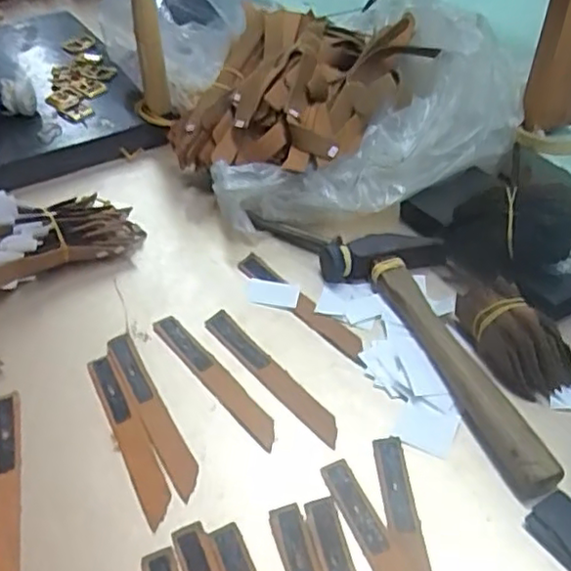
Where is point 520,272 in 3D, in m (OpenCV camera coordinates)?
(0.161, -0.009, 0.450)

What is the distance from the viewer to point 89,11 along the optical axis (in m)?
0.820

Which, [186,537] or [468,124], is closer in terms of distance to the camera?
[186,537]

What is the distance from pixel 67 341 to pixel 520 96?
399 mm

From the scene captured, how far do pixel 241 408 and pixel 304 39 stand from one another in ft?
1.099

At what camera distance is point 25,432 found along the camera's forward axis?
1.256 feet

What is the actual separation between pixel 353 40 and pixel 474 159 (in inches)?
6.72

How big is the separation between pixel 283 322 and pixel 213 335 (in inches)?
1.90

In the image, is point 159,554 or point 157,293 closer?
point 159,554

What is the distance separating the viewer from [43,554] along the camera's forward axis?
32.9cm

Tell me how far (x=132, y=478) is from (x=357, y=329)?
17.6 centimetres

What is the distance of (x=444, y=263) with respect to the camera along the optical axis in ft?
1.591

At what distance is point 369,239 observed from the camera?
48.1 centimetres

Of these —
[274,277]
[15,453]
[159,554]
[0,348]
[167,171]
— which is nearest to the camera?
[159,554]

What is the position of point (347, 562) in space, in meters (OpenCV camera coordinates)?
(0.031, 0.137, 0.320)

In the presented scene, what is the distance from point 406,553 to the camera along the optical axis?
0.325 m

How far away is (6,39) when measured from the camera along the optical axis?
739 mm

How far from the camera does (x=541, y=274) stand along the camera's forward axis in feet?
1.478

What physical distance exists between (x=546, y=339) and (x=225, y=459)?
0.666 feet

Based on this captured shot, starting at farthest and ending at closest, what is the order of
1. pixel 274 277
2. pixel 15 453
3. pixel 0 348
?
pixel 274 277 > pixel 0 348 > pixel 15 453

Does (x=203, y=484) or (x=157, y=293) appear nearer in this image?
(x=203, y=484)

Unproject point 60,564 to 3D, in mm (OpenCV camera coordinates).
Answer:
(-113, 140, 324)

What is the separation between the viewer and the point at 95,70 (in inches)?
26.15
